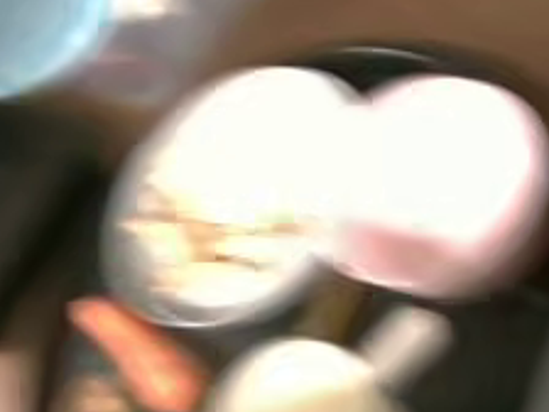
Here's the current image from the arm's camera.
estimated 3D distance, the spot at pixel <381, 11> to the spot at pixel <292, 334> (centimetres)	24.6
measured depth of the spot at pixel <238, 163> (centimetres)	53.2
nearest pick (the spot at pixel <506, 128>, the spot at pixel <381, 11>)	spot at pixel <506, 128>
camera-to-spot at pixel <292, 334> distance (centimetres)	45.7
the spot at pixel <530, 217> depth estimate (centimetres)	38.9
